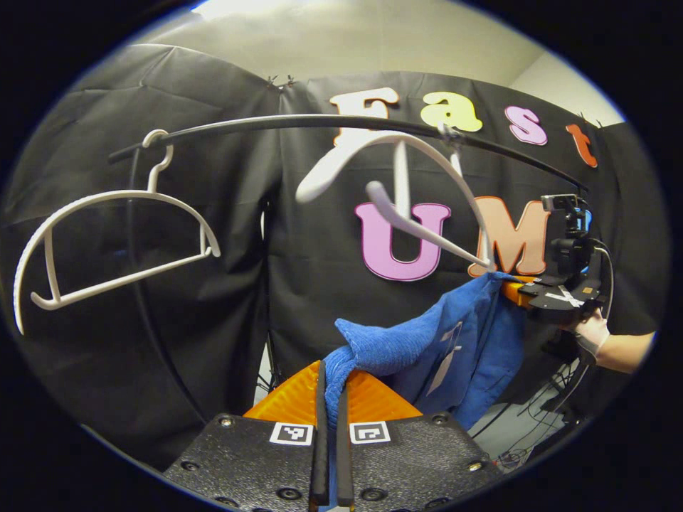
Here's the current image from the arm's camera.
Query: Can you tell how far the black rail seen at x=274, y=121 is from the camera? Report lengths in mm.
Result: 184
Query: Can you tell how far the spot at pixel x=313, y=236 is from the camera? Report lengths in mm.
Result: 795
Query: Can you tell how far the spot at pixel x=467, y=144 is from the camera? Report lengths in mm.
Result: 229
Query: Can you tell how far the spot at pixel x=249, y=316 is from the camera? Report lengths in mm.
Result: 719
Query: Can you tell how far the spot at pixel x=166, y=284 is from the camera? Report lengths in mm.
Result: 427
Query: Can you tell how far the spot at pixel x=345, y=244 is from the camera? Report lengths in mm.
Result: 770
